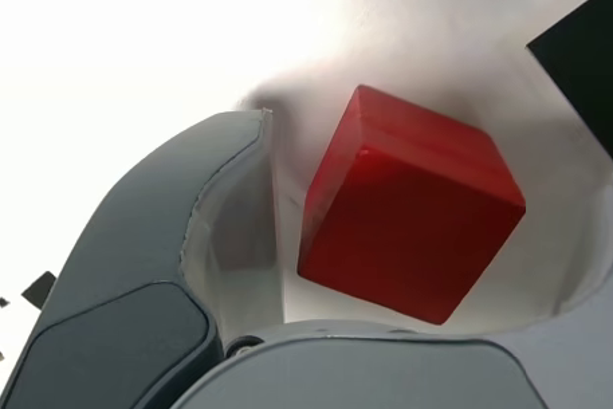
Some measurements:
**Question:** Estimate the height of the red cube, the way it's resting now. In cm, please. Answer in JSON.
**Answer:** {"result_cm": 4.0}

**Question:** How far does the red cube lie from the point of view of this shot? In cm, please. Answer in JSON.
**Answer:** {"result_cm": 11.6}

